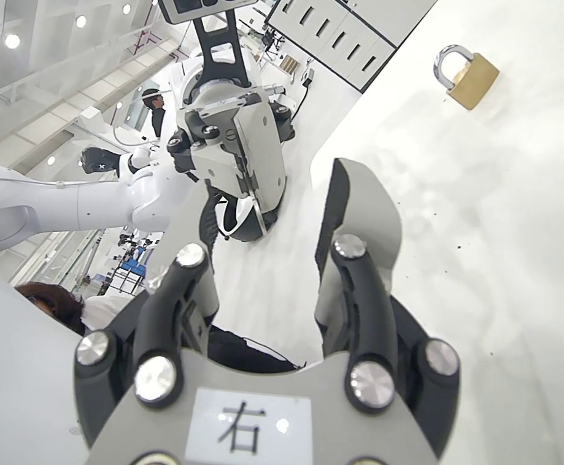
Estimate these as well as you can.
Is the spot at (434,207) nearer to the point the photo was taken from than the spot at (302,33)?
Yes.
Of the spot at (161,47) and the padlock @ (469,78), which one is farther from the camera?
The spot at (161,47).
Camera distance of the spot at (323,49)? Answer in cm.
191.3 cm.
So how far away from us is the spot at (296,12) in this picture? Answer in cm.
174.1 cm.
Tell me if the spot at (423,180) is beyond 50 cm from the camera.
No.
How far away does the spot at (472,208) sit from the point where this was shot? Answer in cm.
25.3 cm.
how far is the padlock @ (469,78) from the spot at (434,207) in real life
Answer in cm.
12.9 cm.
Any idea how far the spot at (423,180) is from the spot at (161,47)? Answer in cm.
664.6 cm.
